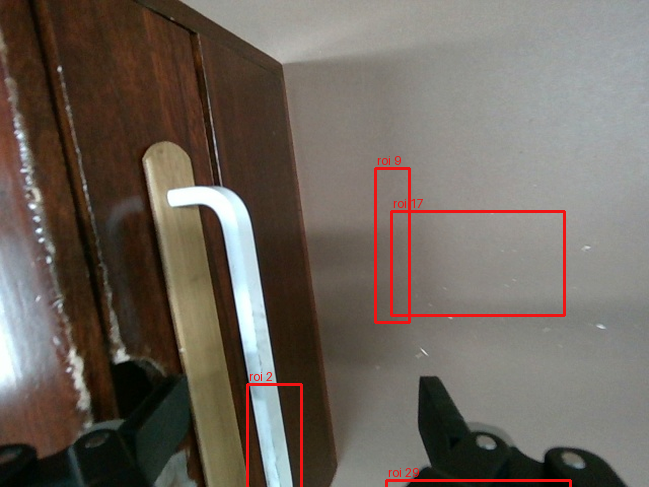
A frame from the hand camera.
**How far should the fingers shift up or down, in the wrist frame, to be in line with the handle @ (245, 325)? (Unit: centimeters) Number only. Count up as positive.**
2.8

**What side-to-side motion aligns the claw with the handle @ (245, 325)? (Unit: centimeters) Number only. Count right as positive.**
-2.5

